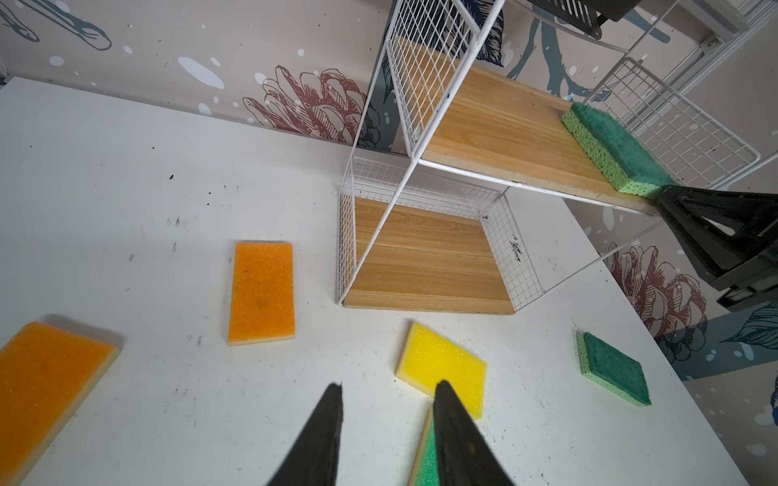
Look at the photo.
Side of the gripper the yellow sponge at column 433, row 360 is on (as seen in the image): right
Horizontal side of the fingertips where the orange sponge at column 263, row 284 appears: left
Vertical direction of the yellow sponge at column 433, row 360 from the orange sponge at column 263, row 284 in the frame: down
